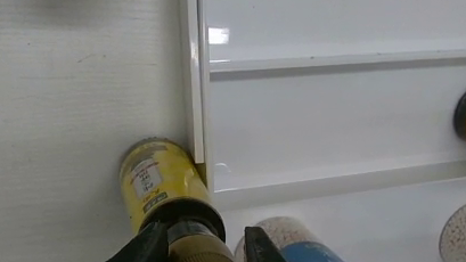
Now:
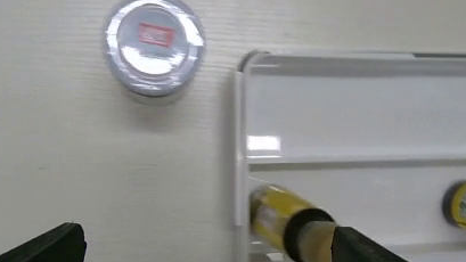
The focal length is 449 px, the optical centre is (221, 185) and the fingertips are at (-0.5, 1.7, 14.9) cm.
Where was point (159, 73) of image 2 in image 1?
out of view
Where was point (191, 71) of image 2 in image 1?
out of view
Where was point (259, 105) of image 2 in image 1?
out of view
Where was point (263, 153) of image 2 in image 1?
[229, 54]
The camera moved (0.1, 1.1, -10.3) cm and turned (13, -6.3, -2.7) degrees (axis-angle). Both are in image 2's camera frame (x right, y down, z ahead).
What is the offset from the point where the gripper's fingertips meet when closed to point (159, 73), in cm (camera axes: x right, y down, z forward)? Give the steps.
In image 1: out of view, so can't triangulate
Depth by eye ~ 27.2 cm
Right of the camera = (x - centre x) * depth / focal length = (159 - 221) * 27.2 / 449 = -3.8 cm
Down from the camera = (y - centre y) * depth / focal length = (73 - 185) * 27.2 / 449 = -6.8 cm
From the fingertips = (right, down, depth) - fingertips = (-3.8, -6.8, 27.2) - (-0.5, 1.7, 14.9) = (-3.3, -8.5, 12.3) cm
If I closed now, would that point be between the fingertips? no
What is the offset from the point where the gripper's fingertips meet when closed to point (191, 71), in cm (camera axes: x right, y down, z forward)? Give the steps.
In image 1: out of view, so can't triangulate
Depth by eye ~ 27.6 cm
Right of the camera = (x - centre x) * depth / focal length = (191 - 221) * 27.6 / 449 = -1.8 cm
Down from the camera = (y - centre y) * depth / focal length = (71 - 185) * 27.6 / 449 = -7.0 cm
From the fingertips = (right, down, depth) - fingertips = (-1.8, -7.0, 27.6) - (-0.5, 1.7, 14.9) = (-1.3, -8.7, 12.7) cm
If I closed now, would that point be between the fingertips? no
